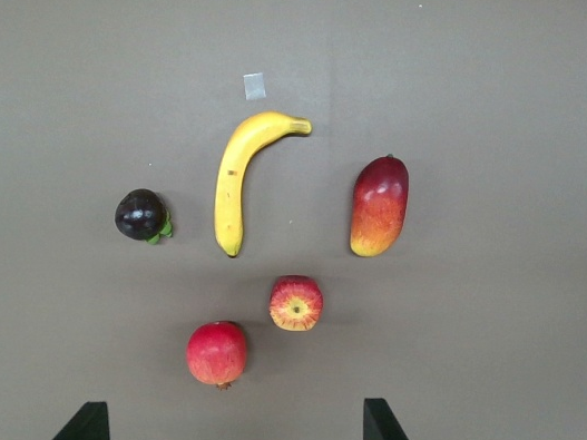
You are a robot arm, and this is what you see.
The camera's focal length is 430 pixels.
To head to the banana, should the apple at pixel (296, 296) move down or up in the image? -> up
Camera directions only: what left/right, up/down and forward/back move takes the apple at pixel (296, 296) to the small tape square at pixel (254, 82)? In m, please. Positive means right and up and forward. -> [-0.051, +0.259, +0.013]
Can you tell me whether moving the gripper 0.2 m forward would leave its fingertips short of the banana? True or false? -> True
